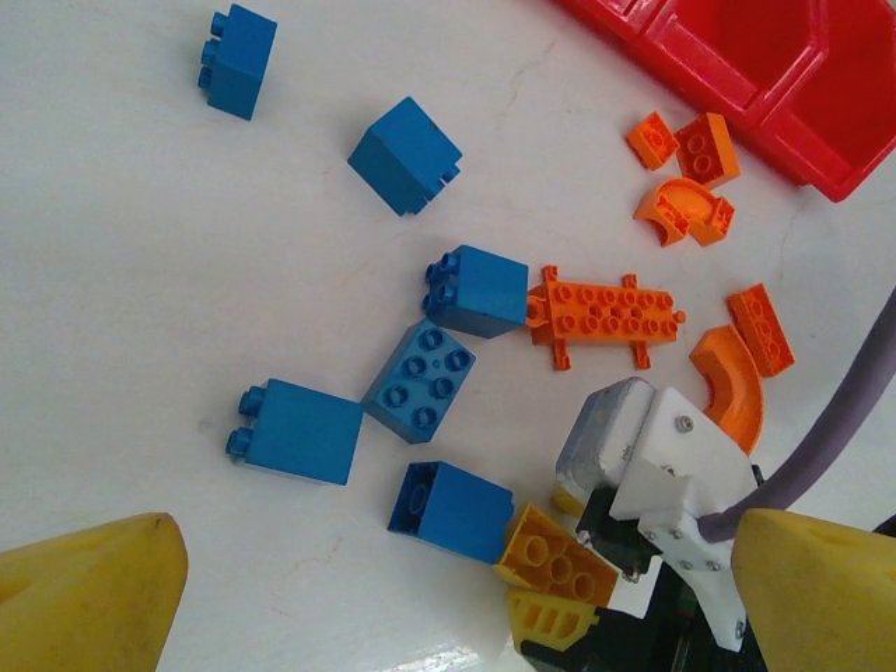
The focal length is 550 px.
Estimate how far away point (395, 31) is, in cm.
30.6
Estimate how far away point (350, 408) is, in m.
0.213
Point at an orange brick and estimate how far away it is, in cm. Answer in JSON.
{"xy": [707, 157], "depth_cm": 38.9}
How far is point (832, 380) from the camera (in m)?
0.443
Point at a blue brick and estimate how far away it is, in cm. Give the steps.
Location: (402, 157)
Endpoints: (374, 124), (438, 192)
Span in pixels = √((438 − 374)² + (192 − 124)²) = 93 px
Physical span ≈ 4.2 cm
Depth = focal length × physical span / span in pixels = 550 × 4.2 / 93 = 24.8 cm
